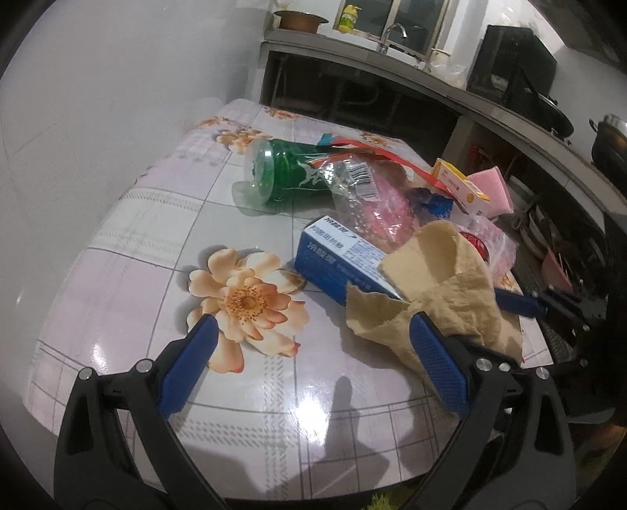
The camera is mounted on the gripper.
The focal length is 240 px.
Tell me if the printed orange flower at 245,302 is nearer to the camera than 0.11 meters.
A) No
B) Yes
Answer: A
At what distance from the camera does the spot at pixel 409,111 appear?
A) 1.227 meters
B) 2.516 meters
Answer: A
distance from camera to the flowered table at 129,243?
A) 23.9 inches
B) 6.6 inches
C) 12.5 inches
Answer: B
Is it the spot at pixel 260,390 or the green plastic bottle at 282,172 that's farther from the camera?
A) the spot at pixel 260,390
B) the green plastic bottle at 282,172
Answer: B
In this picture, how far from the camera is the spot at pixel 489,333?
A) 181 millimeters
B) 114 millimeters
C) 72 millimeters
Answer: B
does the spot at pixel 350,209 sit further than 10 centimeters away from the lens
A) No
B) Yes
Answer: B
